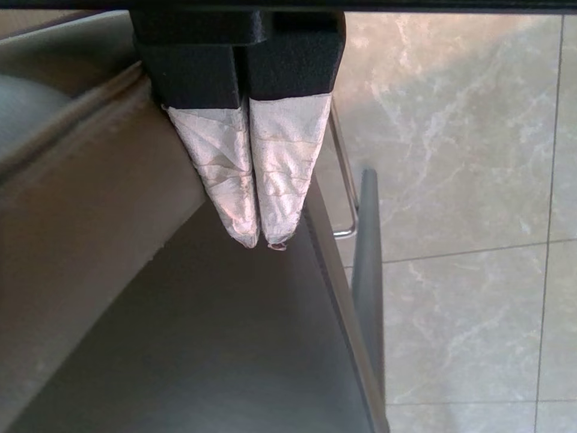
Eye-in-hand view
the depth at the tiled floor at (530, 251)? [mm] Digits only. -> 850
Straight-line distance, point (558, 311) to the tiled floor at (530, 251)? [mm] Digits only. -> 206
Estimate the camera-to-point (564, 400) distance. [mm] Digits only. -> 1106
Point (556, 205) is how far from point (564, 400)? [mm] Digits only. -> 692
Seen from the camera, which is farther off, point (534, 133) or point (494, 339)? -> point (494, 339)
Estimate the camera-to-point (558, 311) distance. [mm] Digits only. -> 926
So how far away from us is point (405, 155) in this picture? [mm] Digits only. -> 788
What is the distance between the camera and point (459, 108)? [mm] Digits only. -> 710
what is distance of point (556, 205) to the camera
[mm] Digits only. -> 774
